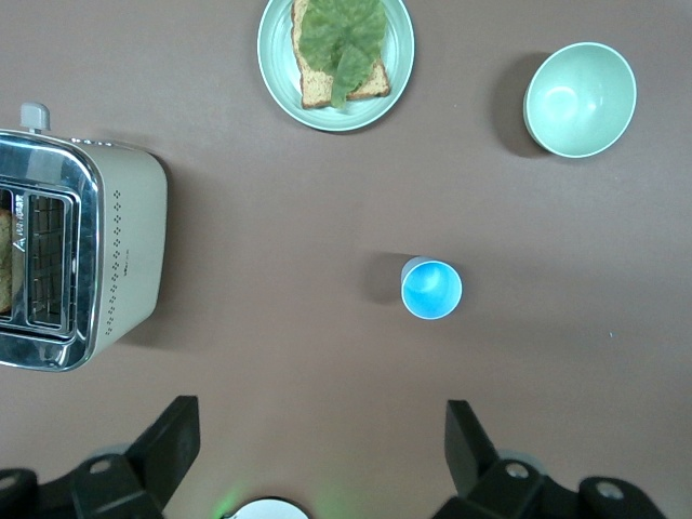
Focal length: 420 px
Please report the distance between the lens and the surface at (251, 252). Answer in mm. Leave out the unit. 607
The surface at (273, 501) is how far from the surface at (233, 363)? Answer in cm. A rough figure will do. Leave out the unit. 25
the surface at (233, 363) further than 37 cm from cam yes
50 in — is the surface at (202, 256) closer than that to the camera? yes
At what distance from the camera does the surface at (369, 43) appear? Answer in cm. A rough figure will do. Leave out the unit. 52
